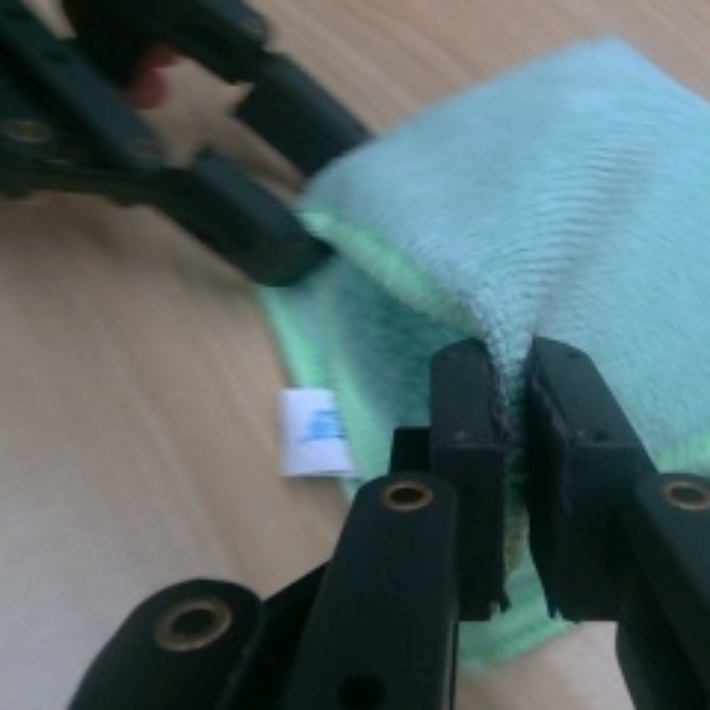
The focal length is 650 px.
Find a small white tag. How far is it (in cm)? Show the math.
Pixel: (318, 451)
Opposite edges: (285, 431), (344, 431)
Size in pixels = 344 - 285 = 59 px
True size: about 1.3 cm
Distance = focal length * true size / size in pixels = 650 * 1.3 / 59 = 14.3 cm
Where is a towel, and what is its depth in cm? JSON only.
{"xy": [477, 235], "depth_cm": 12.4}
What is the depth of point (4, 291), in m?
0.184
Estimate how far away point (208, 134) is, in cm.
21.1
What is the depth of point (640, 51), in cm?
22.3
